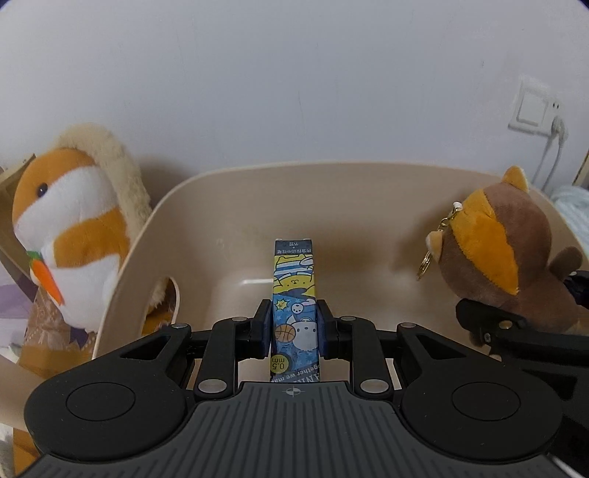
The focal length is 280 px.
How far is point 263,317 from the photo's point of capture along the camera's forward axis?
4.47 inches

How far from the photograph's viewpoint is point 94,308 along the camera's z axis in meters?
0.153

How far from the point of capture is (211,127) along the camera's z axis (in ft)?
0.866

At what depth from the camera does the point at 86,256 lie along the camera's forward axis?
0.144m

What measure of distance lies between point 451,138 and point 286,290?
32.4cm

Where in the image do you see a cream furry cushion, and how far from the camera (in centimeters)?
(121, 165), 14.8 centimeters

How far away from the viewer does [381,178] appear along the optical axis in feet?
0.555

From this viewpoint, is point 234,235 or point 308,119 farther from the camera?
point 308,119

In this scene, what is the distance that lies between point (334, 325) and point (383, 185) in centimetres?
10.6

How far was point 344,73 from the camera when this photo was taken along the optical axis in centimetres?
23.9

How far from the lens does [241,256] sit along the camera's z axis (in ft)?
0.708

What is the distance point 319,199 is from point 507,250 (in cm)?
12.0

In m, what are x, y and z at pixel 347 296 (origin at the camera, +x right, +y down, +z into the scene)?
(0.045, 0.046, 0.225)

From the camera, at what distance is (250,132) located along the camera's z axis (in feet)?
0.912

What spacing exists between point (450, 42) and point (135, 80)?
0.337m

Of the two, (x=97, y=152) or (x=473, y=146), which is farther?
(x=473, y=146)

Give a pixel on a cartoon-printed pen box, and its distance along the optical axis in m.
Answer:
[294,305], 0.131 m

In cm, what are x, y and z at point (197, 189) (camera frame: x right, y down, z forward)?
(-6.0, -3.2, 16.1)

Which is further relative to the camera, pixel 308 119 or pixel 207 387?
pixel 308 119

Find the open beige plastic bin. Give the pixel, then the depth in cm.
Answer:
(331, 172), 16.7 cm
